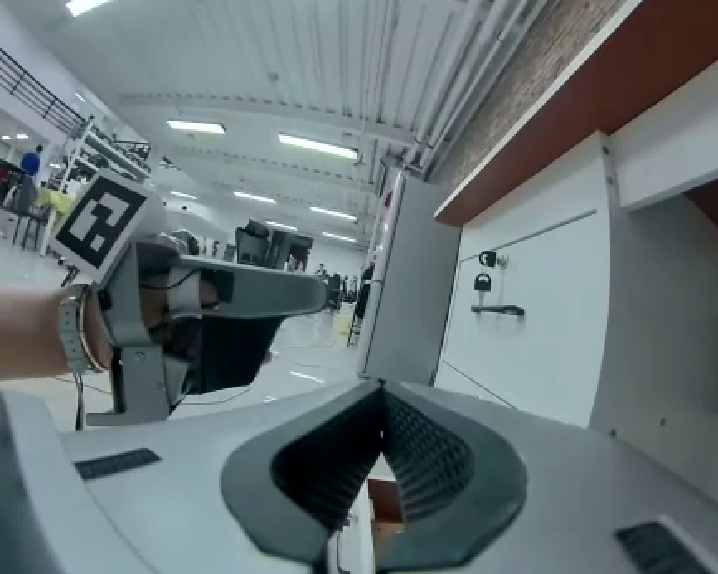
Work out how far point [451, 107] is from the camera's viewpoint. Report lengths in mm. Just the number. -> 1926
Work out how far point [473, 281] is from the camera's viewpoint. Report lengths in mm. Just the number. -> 379
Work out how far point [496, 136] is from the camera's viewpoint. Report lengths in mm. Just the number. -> 1434
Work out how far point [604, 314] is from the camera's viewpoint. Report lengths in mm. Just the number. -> 134
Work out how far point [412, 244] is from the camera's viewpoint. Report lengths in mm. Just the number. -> 1707
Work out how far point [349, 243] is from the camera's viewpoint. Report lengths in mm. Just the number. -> 5042
